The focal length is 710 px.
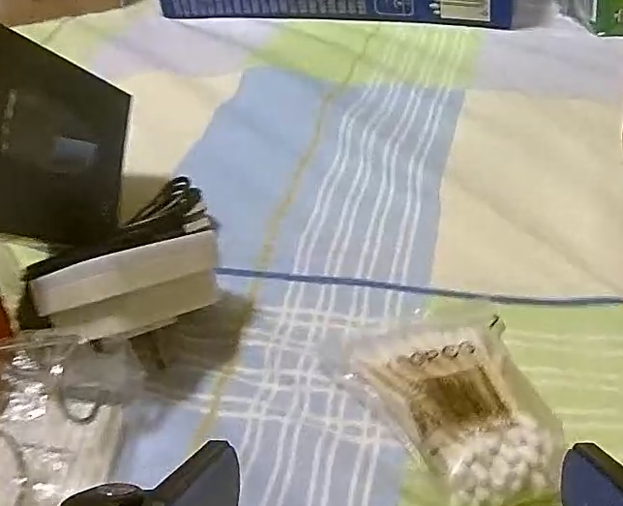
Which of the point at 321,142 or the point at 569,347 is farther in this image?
the point at 321,142

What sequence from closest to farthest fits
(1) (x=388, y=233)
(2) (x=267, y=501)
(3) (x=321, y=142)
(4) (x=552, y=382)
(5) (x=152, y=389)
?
(2) (x=267, y=501) < (4) (x=552, y=382) < (5) (x=152, y=389) < (1) (x=388, y=233) < (3) (x=321, y=142)

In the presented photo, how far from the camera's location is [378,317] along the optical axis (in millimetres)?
290

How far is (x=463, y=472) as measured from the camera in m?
0.21

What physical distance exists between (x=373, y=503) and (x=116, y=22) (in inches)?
18.93

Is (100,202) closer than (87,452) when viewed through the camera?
No

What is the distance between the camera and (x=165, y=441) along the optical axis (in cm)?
25.8

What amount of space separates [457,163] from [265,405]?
0.17 metres

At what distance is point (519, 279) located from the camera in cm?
29.3

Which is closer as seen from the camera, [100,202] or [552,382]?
[552,382]

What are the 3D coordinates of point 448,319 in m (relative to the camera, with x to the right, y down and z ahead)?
(0.054, 0.026, 0.282)

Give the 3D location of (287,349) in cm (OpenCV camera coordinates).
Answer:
(-1.0, 3.8, 28.4)

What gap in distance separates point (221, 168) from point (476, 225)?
0.461 feet

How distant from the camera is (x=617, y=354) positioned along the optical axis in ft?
0.84

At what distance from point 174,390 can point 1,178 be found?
0.11 m

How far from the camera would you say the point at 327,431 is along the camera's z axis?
25.2cm

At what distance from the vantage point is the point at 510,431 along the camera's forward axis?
0.708 ft

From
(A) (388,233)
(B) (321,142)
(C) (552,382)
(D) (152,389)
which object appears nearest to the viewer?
(C) (552,382)

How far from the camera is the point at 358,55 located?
470 millimetres

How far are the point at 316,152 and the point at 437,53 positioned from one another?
13.5 centimetres

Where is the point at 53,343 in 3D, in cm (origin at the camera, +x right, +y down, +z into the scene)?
(-9.8, 3.3, 26.0)

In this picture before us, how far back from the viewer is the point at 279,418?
0.26 meters

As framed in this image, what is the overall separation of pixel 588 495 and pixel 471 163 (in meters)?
0.26
